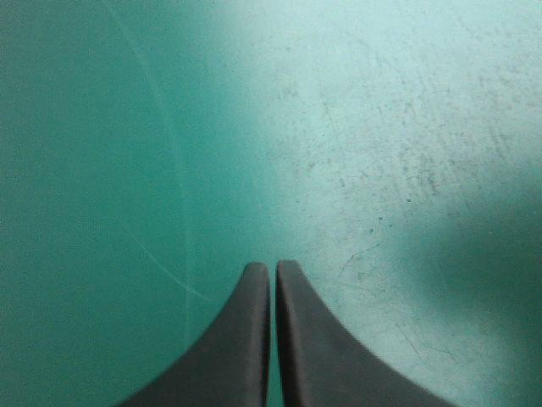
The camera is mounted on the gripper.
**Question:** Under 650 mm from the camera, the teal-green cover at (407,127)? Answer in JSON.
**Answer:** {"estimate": true}

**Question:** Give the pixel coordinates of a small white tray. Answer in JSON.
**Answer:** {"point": null}

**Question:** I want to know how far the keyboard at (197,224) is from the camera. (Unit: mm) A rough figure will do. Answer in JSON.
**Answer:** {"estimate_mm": null}

